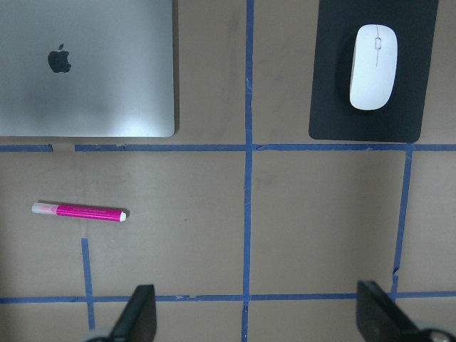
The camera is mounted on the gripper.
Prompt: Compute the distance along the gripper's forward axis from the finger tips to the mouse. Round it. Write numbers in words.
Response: thirty-one centimetres

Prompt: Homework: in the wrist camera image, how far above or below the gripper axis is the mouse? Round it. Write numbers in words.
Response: seventeen centimetres up

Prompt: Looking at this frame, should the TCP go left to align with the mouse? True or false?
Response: false

